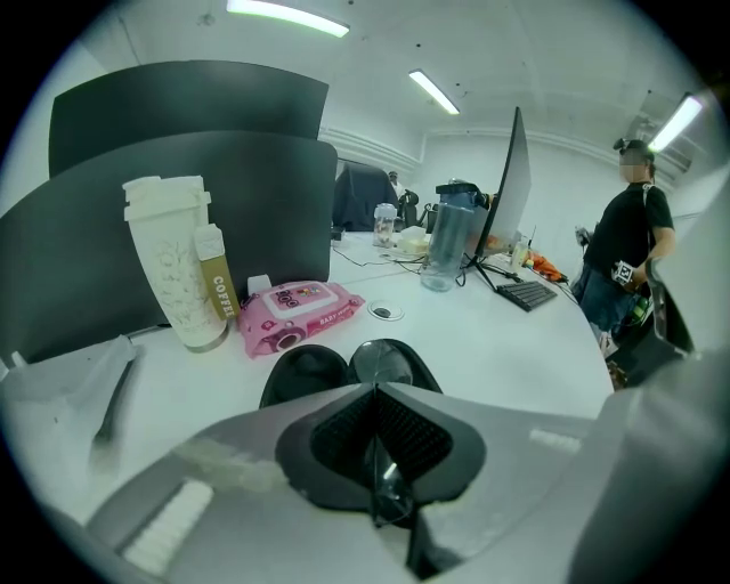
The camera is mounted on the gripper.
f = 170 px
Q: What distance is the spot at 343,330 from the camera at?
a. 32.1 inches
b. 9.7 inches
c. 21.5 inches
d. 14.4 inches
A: b
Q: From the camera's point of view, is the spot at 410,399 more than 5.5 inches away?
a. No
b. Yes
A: a
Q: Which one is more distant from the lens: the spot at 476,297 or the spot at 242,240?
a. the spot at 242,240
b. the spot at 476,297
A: b
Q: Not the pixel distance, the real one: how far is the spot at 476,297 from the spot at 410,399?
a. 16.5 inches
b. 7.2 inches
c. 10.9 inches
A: a
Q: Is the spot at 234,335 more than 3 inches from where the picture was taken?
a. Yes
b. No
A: a
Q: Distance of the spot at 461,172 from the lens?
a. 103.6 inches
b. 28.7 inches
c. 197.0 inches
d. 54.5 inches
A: a
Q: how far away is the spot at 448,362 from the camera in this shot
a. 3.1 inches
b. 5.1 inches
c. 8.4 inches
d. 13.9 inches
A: c
